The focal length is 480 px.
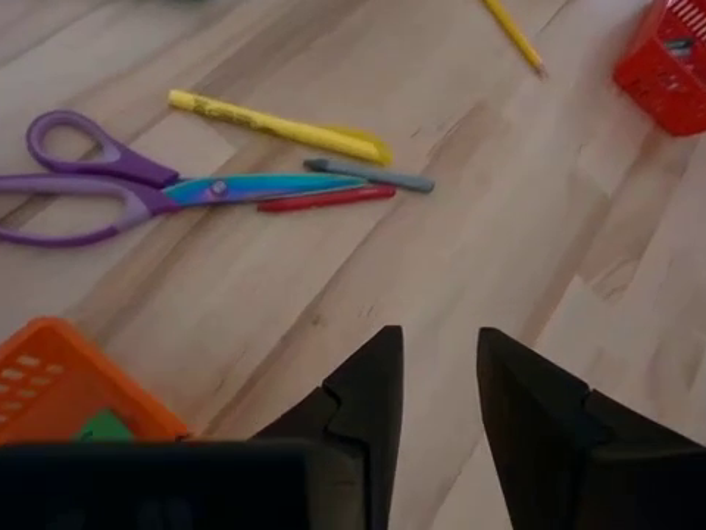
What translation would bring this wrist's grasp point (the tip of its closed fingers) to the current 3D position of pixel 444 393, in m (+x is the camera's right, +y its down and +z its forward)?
(0.038, 0.062, 0.191)

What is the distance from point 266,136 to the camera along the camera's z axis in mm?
305

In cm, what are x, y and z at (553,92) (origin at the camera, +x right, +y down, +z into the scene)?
(16.7, -14.4, 38.2)

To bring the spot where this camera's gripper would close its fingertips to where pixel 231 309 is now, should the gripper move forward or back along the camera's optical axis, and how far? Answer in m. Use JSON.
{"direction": "forward", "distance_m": 0.168}

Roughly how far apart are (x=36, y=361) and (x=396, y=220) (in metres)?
0.204

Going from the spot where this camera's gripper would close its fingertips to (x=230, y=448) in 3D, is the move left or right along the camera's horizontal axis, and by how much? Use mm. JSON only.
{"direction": "left", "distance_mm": 30}

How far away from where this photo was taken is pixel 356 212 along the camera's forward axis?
0.309m

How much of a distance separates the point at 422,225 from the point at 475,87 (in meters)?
0.126

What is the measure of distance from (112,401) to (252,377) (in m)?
0.068

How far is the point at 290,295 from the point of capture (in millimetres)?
287

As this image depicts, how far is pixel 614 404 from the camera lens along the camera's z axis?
0.063m

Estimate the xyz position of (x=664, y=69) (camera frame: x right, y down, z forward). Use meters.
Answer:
(0.256, -0.161, 0.366)

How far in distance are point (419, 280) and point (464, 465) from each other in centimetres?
12.0

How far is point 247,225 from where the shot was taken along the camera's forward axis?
0.948 ft

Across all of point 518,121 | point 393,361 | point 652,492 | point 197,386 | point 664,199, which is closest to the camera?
point 652,492

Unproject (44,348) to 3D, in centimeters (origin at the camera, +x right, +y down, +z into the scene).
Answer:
(-12.9, 3.5, 21.2)

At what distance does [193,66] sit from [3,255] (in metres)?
0.147

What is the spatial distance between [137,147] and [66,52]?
2.59 inches

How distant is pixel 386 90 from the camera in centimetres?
33.6

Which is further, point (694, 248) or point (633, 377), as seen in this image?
point (694, 248)

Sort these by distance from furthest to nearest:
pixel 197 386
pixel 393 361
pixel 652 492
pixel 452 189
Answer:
pixel 452 189
pixel 197 386
pixel 393 361
pixel 652 492

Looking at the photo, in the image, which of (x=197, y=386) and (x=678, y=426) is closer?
(x=197, y=386)

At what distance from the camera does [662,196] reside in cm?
39.2

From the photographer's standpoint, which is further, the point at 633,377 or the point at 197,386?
the point at 633,377

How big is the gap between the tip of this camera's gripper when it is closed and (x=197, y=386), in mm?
191

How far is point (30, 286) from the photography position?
0.253 meters

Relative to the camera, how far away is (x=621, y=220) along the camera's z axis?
14.66 inches
